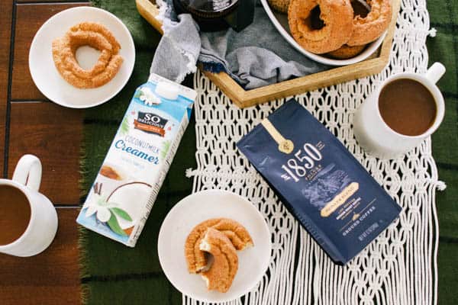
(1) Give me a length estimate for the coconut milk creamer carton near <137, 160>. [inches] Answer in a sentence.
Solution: Along its longest axis, the coconut milk creamer carton near <137, 160> measures 8.0 inches.
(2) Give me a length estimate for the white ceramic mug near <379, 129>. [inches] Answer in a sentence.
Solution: Along its longest axis, the white ceramic mug near <379, 129> measures 5.3 inches.
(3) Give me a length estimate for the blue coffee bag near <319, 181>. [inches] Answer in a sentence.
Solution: Along its longest axis, the blue coffee bag near <319, 181> measures 7.7 inches.
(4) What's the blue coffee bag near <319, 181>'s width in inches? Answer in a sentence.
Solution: Edge to edge, the blue coffee bag near <319, 181> spans 3.9 inches.
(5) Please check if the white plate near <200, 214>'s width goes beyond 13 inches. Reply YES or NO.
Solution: NO.
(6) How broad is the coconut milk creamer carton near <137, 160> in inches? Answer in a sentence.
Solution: Side to side, the width of the coconut milk creamer carton near <137, 160> is about 2.9 inches.
